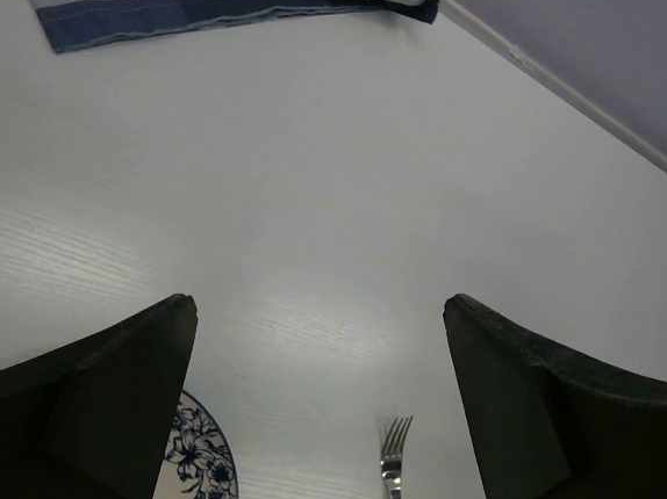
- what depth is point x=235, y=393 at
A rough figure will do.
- About 0.37 metres.
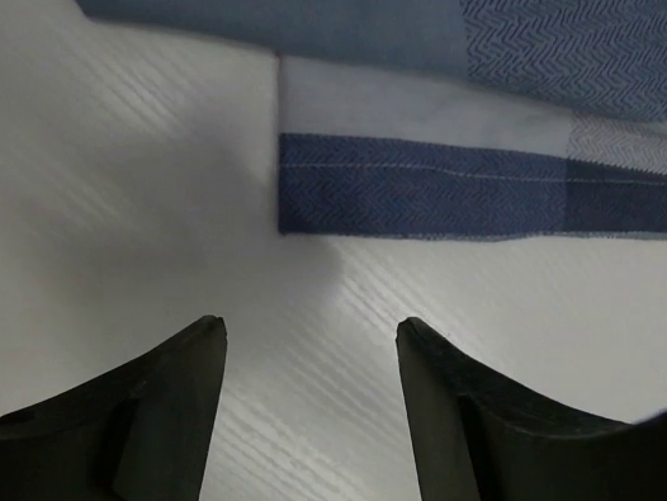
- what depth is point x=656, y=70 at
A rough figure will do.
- About 0.17 metres.
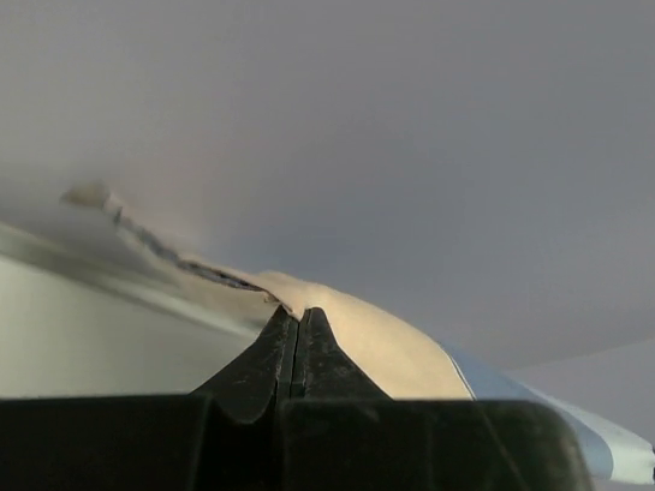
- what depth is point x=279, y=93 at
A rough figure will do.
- About 0.35 metres.
